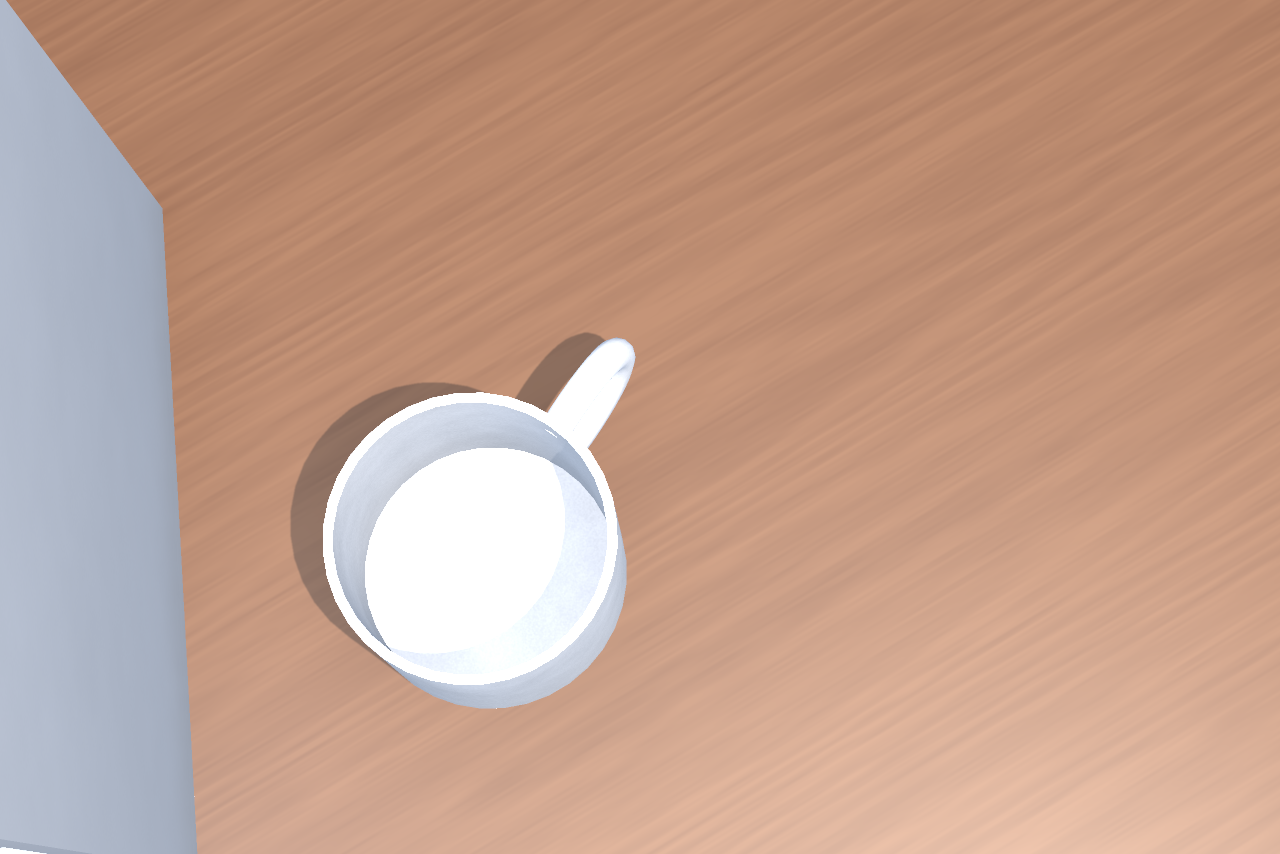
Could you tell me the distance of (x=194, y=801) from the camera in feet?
2.92

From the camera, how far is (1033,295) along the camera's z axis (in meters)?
0.91

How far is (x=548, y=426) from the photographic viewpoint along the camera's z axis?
0.83 metres

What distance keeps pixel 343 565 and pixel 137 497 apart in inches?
2.57

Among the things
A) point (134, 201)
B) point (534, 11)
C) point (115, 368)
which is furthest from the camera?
point (534, 11)

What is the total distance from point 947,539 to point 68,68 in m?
0.33

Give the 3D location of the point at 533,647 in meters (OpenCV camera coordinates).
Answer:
(-0.034, 0.071, 0.891)

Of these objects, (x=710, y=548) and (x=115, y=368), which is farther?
(x=710, y=548)

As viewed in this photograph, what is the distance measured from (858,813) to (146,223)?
0.30 metres

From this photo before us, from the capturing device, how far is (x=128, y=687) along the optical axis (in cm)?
80.2

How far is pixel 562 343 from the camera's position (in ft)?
3.00

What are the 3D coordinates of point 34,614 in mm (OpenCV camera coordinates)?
(-151, 47, 696)

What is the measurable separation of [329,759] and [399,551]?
70 mm

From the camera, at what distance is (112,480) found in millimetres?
805

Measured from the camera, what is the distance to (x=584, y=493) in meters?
0.90

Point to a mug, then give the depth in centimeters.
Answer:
(484,539), 89.8 centimeters

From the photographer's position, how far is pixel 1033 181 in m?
0.92
